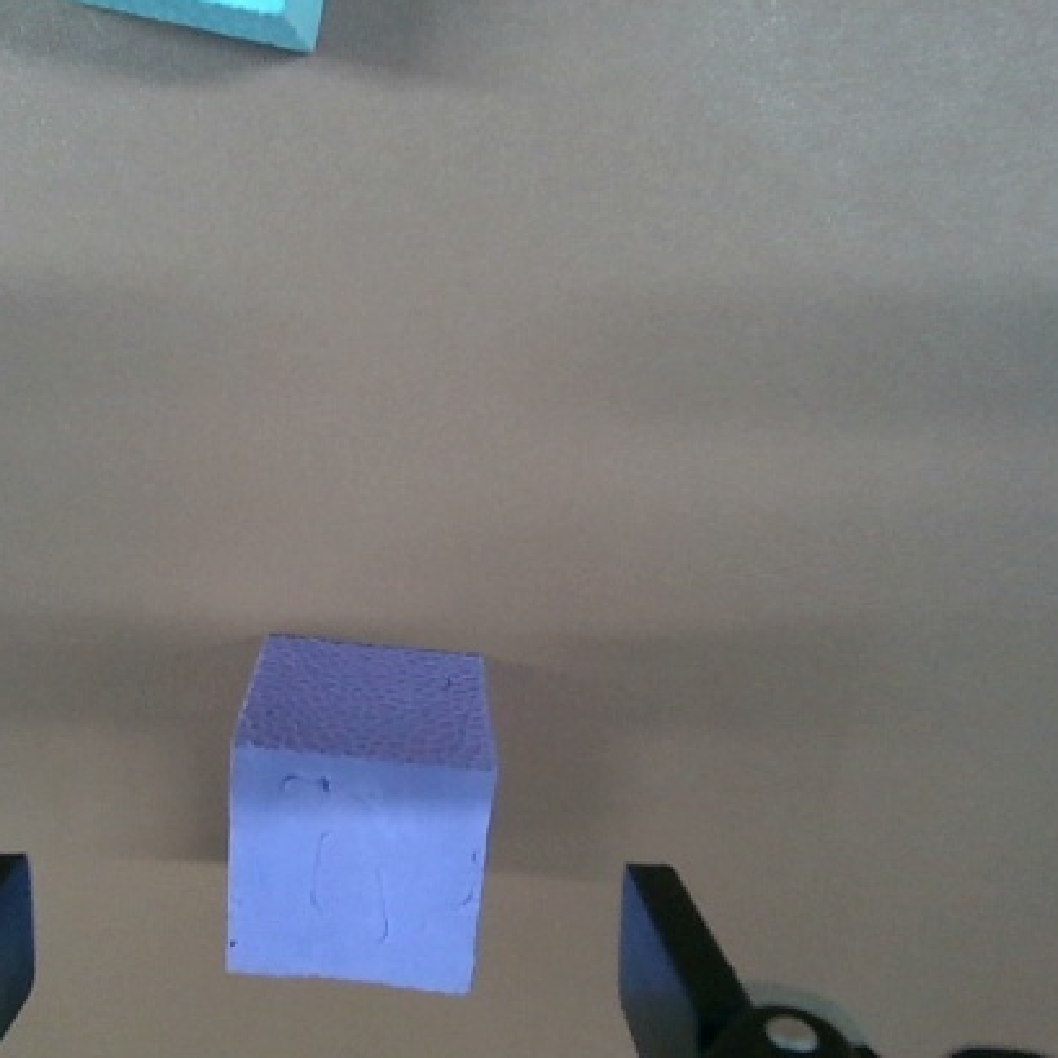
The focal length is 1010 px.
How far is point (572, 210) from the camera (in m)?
0.24
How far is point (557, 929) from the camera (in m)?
0.30
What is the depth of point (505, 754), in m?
0.28
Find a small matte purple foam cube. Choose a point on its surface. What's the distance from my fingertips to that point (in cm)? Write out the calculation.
Where the fingertips would meet: at (328, 912), depth ~ 16.4 cm
Small matte purple foam cube: at (363, 743), depth ~ 22.5 cm
Forward = object depth - fingertip depth = 22.5 - 16.4 = 6.1 cm
Right of the fingertips ~ 0.4 cm
Down from the fingertips ~ -1.5 cm
Distance = sqrt(forward**2 + right**2 + down**2) = sqrt(6.1**2 + 0.4**2 + (-1.5)**2) = 6.3 cm
